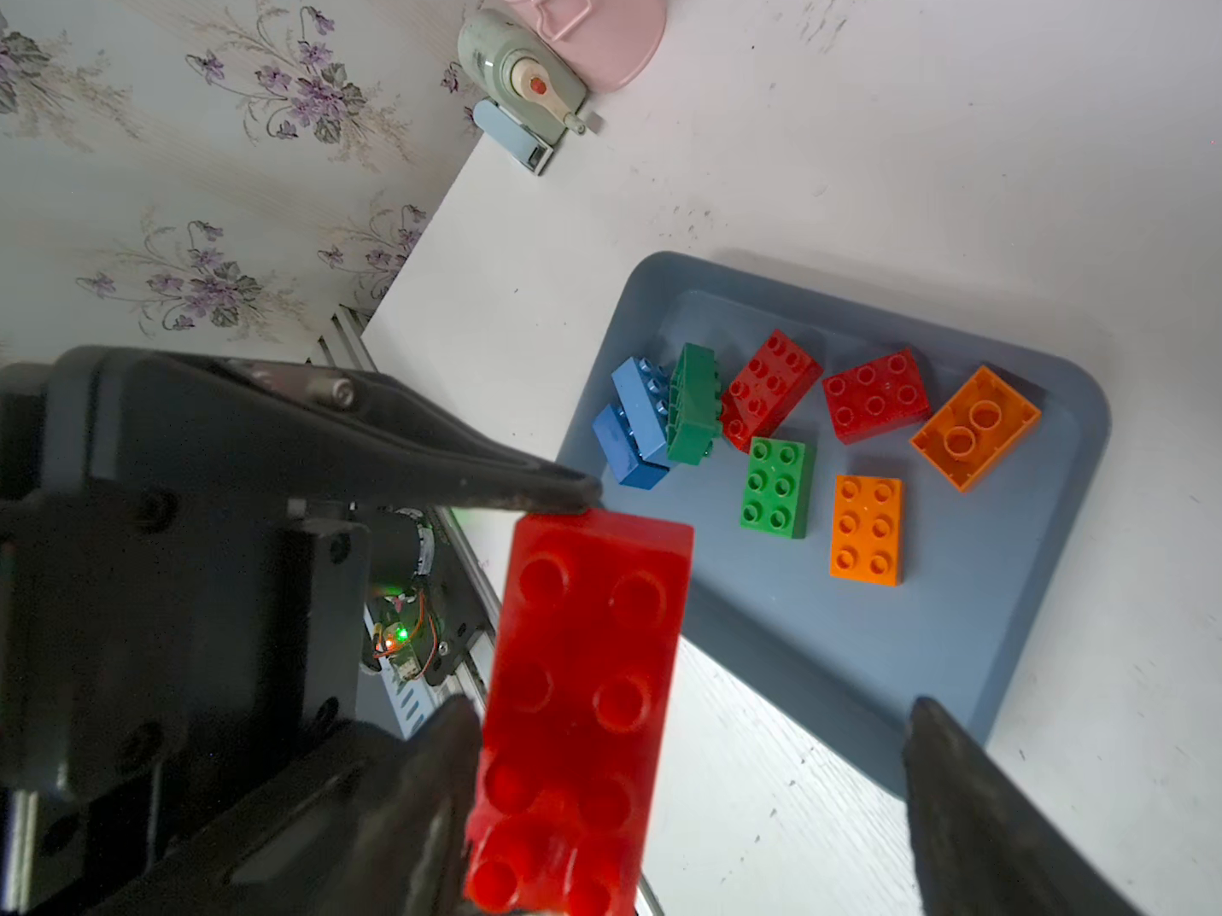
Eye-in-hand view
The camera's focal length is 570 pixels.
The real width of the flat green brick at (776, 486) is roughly 3.5 centimeters.
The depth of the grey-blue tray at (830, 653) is 30.1 centimeters.
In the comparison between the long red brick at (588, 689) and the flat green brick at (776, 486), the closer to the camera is the long red brick.
